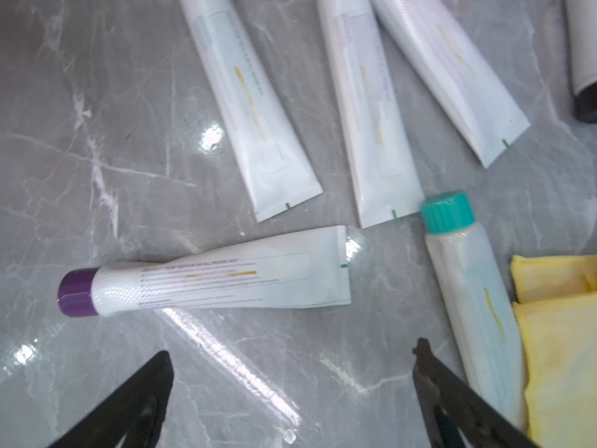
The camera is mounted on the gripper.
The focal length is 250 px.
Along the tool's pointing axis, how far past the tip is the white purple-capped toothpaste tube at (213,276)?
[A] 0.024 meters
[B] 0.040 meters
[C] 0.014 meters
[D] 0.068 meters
[D] 0.068 meters
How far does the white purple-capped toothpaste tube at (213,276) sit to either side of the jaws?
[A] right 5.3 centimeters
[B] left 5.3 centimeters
[B] left 5.3 centimeters
